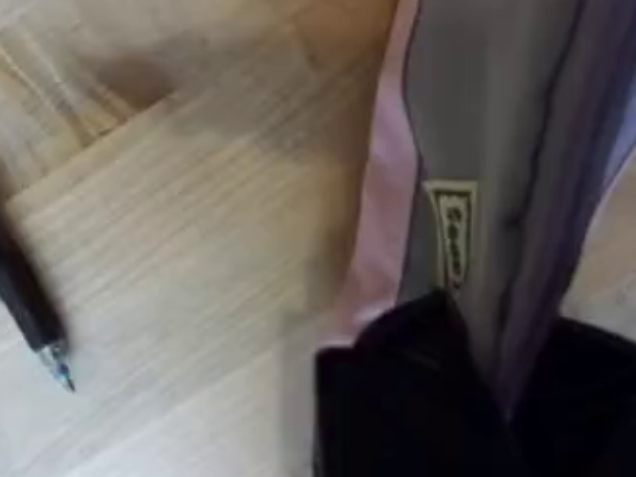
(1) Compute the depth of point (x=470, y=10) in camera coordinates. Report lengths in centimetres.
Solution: 21.5 cm, roughly.
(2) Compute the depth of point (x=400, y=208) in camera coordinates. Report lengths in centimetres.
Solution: 23.2 cm, roughly.
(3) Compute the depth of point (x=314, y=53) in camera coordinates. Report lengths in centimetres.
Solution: 24.3 cm, roughly.
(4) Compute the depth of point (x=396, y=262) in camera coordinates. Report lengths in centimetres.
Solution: 23.0 cm, roughly.
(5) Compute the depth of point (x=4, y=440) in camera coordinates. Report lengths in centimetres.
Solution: 25.1 cm, roughly.
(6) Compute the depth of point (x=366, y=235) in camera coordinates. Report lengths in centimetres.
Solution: 24.5 cm, roughly.
